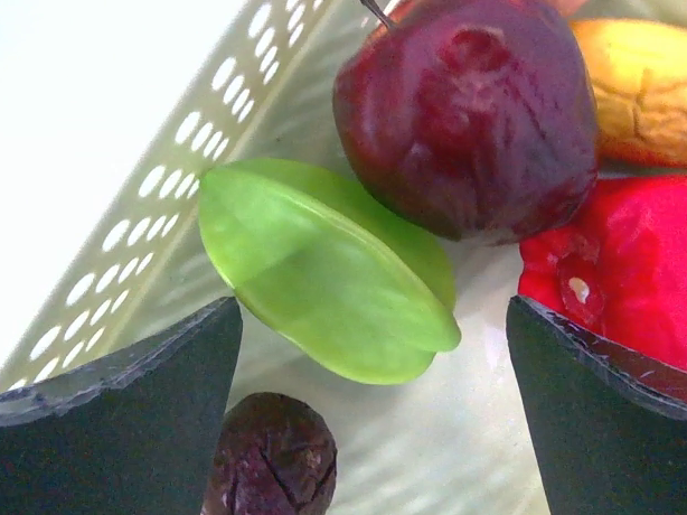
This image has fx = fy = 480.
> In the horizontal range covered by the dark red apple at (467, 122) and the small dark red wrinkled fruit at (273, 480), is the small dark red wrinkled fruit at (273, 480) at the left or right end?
Left
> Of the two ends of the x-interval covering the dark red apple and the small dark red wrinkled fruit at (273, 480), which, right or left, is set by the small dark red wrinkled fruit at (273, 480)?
Left
